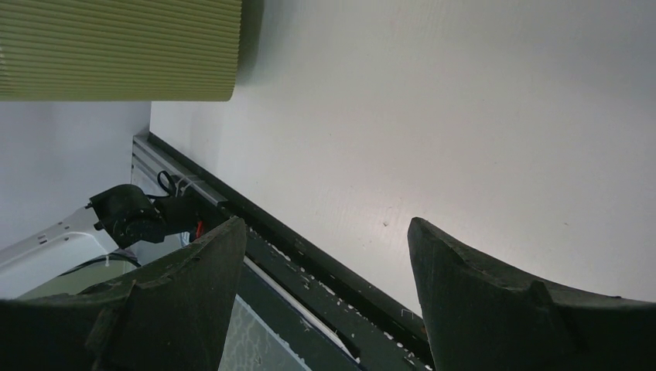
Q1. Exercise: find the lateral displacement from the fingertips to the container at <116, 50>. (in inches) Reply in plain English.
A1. 8.0 in left, more or less.

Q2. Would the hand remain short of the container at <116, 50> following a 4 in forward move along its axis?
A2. Yes

